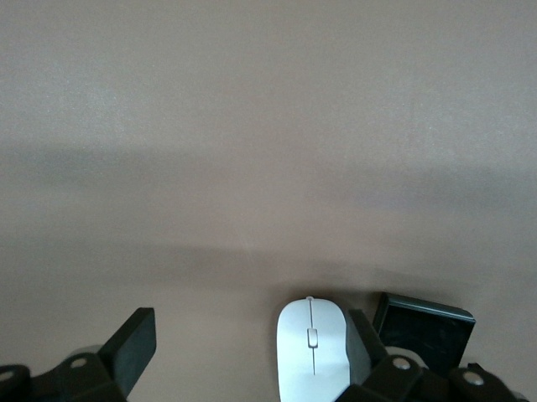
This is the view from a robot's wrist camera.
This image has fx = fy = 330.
Query: the depth at the mouse?
Result: The photo places the mouse at a depth of 25.1 cm.
Query: Looking at the image, does the mouse sit to the right of the end effector? Reply YES or NO.
Result: YES
